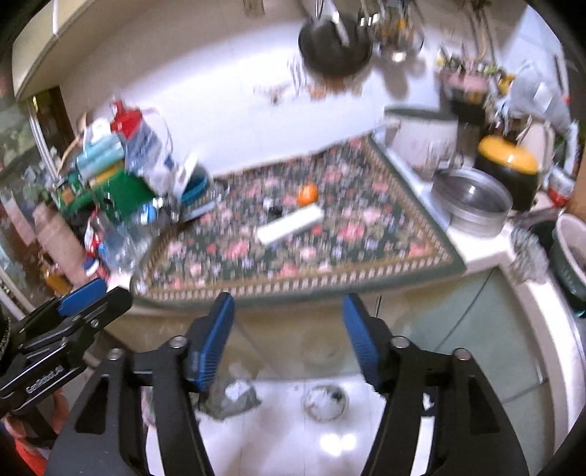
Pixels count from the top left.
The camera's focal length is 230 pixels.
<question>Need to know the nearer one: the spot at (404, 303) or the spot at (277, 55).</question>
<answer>The spot at (404, 303).</answer>
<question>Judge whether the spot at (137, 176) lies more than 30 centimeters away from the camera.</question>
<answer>Yes.</answer>
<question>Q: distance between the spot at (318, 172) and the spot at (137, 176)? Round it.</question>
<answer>Around 61 centimeters.</answer>
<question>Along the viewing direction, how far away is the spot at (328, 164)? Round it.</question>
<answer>Around 76 centimeters.</answer>
